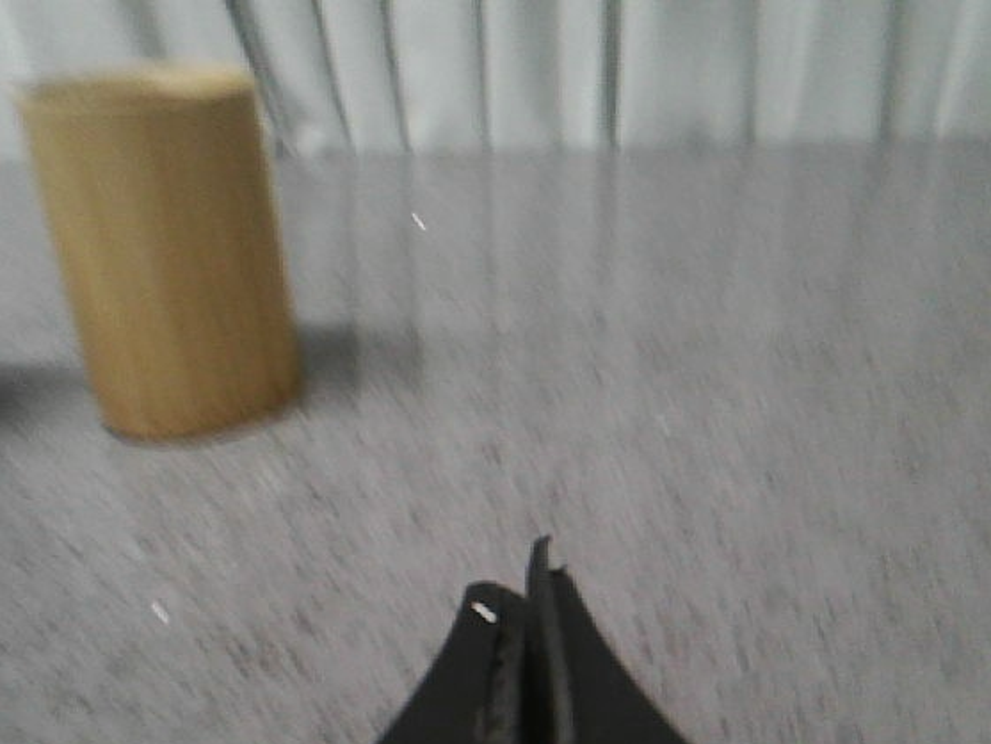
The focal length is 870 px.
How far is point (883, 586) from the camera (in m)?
0.249
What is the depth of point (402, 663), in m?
0.232
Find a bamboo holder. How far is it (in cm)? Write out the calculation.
Location: (164, 250)
Edges: (60, 268), (278, 225)
Size in the image = √((278 − 60)² + (268 − 225)²) = 222 px
Actual size ≈ 7.5 cm
Depth = focal length × actual size ÷ size in the image = 870 × 7.5 ÷ 222 = 29.4 cm
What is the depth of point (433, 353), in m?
0.397
